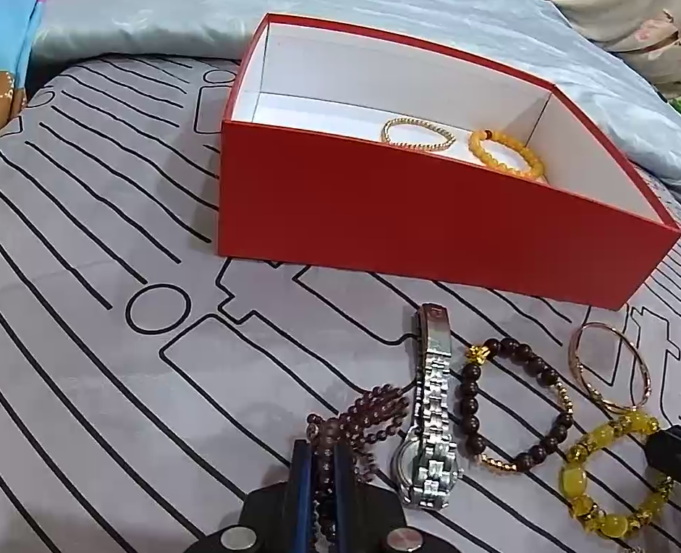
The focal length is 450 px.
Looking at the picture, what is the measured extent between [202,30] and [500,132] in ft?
0.838

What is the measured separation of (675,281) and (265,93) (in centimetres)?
34.5

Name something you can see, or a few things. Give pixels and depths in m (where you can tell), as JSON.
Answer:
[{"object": "gold chain bracelet", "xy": [417, 134]}, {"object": "orange bead bracelet", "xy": [508, 153]}, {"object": "open red box", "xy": [430, 229], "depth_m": 0.183}, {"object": "bed", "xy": [47, 373], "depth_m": 0.133}, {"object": "purple bead strand", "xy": [358, 417]}, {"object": "silver watch", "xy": [432, 417], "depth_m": 0.155}]

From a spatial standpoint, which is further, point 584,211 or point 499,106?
point 499,106

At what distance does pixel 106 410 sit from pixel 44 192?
133 millimetres

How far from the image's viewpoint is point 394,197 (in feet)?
0.557

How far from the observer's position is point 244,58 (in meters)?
0.198

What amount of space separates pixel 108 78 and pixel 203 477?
1.029 ft

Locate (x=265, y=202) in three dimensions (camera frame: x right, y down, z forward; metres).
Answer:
(-0.028, -0.029, 0.169)

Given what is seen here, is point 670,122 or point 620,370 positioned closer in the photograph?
point 620,370

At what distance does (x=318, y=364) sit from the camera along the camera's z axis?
0.541ft

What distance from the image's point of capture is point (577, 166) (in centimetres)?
28.1

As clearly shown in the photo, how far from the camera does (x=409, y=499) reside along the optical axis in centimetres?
13.4

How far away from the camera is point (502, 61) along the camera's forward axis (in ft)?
1.359

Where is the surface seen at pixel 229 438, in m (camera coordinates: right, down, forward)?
(-0.037, 0.053, 0.137)

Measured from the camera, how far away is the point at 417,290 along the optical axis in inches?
7.95

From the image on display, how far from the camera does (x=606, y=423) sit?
17.6 centimetres

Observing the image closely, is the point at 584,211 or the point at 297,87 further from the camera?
the point at 297,87
